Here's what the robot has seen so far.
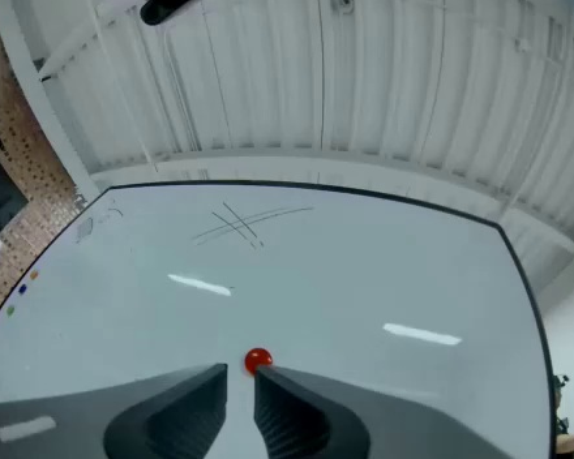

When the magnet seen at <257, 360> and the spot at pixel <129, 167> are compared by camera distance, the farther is the spot at pixel <129, 167>.
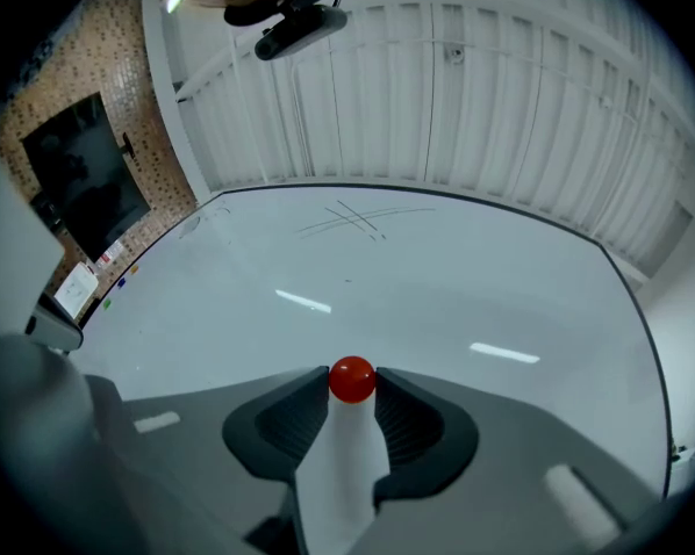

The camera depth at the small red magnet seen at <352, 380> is 9 cm.
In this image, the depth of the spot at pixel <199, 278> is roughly 22 cm.
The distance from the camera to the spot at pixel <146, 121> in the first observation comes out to 164 cm.
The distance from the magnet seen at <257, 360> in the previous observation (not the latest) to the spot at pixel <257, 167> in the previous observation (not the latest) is 174 cm.
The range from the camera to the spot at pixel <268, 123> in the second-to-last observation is 161 cm.
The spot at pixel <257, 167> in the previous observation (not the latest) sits 176 cm from the camera.
